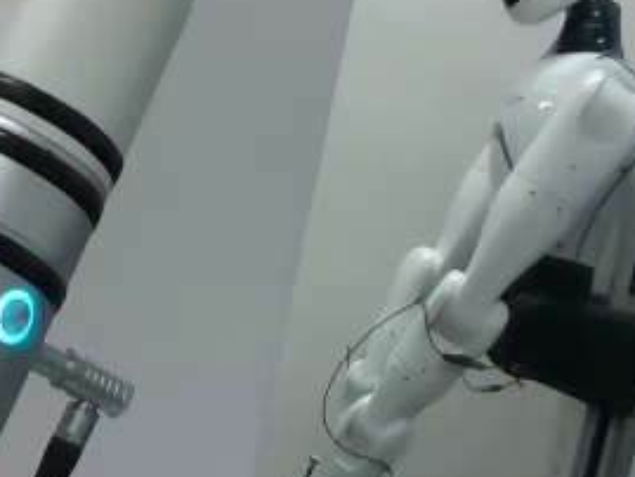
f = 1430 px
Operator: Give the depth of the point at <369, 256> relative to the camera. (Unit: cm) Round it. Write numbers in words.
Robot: two hundred fifty-four centimetres
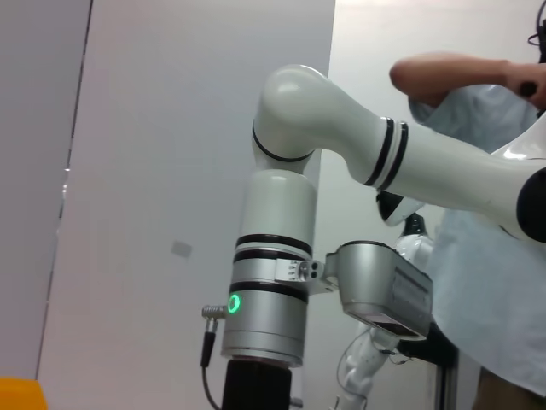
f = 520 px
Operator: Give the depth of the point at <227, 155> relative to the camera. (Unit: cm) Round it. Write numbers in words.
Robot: eighty-two centimetres
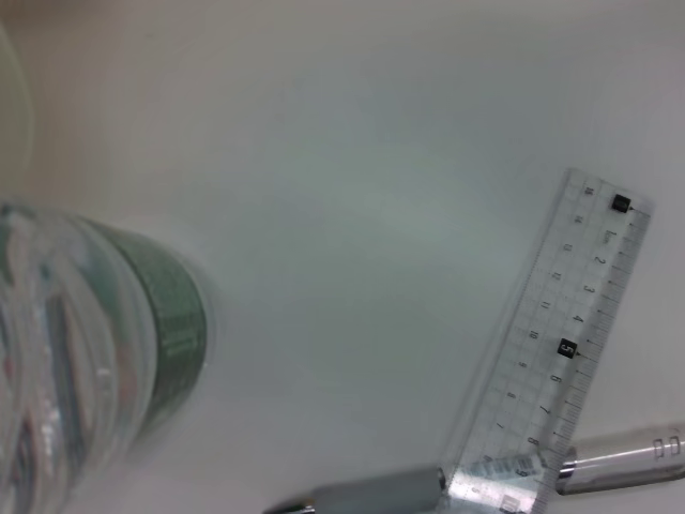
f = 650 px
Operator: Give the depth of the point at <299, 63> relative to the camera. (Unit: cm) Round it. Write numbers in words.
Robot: twenty-one centimetres
